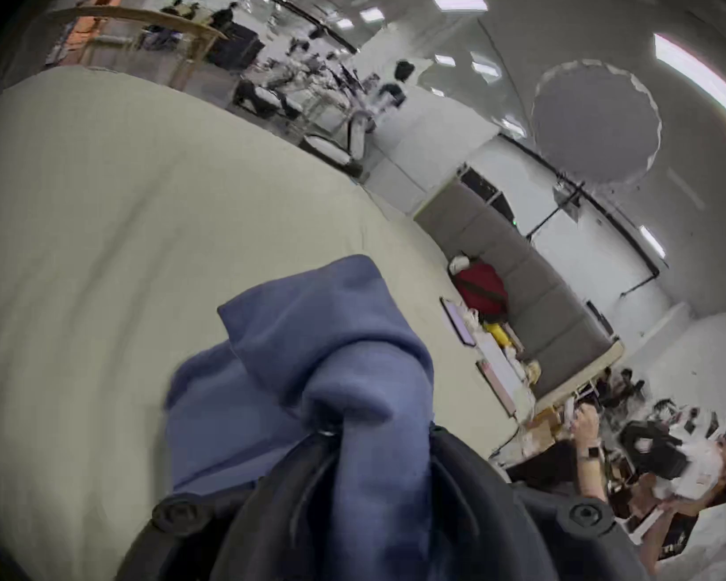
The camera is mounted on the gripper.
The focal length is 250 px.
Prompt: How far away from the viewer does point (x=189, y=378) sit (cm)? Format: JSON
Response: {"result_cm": 14.8}

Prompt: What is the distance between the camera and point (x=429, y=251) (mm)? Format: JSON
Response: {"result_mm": 1033}

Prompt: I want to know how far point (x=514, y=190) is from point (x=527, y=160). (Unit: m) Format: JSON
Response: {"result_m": 1.155}

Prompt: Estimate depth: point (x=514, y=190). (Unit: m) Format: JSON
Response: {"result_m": 5.630}

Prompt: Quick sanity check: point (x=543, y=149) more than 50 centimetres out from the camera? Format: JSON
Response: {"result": true}

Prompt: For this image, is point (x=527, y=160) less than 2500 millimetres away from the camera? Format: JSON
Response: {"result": false}

